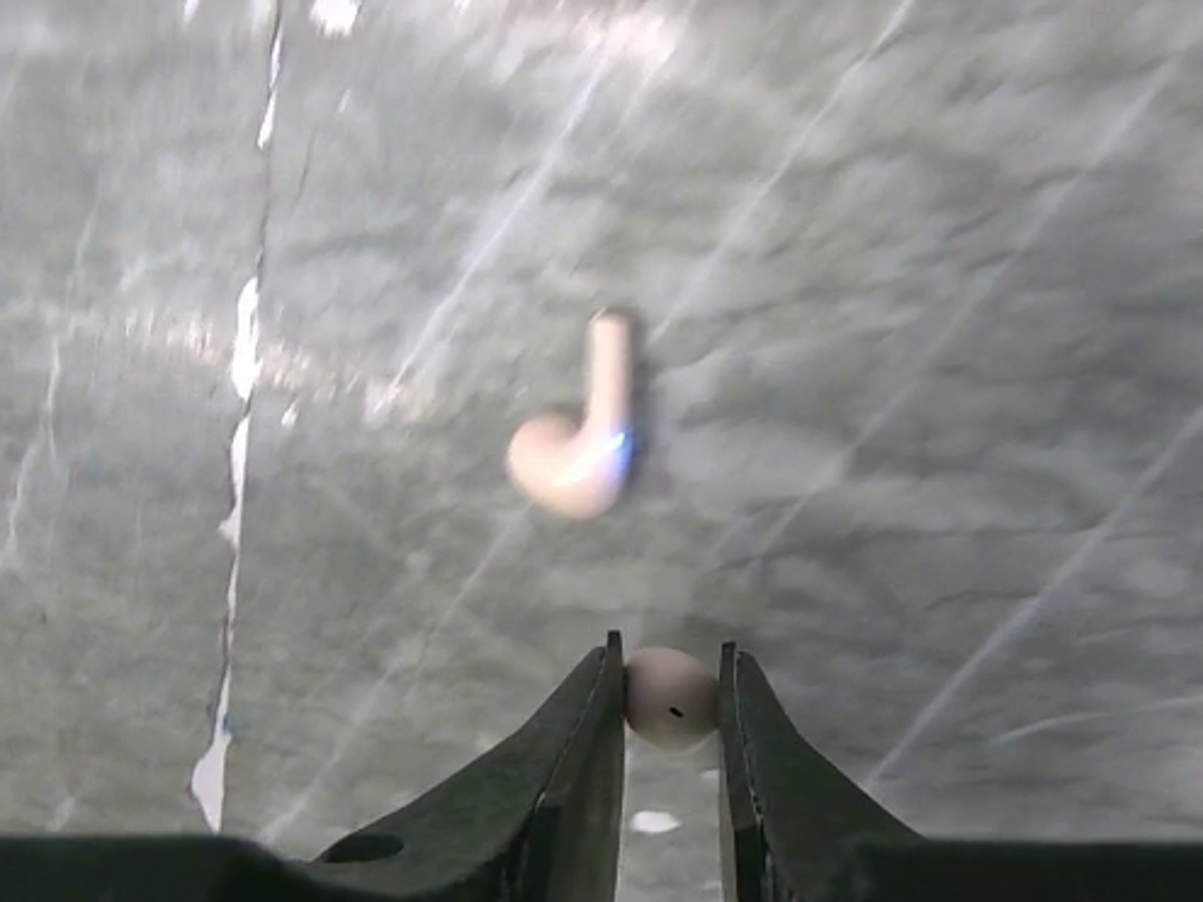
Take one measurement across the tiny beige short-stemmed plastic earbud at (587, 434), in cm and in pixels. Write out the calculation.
Real size ≈ 2.5 cm
Edge pixels: (540, 505), (631, 370)
Size in pixels = √((631 − 540)² + (505 − 370)²) = 163 px
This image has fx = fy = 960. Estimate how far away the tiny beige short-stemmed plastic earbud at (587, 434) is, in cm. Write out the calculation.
Distance = focal length × real size ÷ size in pixels = 960 × 2.5 ÷ 163 = 14.7 cm
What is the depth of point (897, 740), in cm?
17.0
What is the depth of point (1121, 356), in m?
0.144
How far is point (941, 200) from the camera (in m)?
0.138
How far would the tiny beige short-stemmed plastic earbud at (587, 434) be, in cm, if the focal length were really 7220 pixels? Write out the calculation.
Distance = focal length × real size ÷ size in pixels = 7220 × 2.5 ÷ 163 = 110.7 cm
